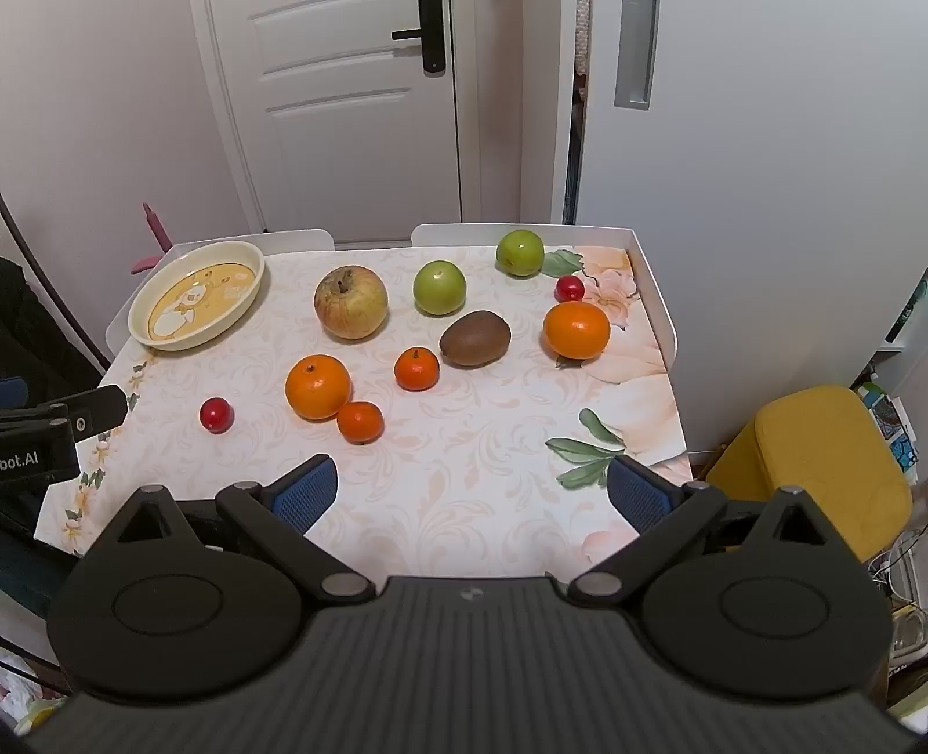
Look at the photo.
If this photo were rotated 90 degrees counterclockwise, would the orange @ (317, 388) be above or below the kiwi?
below
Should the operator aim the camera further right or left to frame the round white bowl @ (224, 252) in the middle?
left
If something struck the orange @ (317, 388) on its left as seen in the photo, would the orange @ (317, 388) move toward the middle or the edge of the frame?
the middle
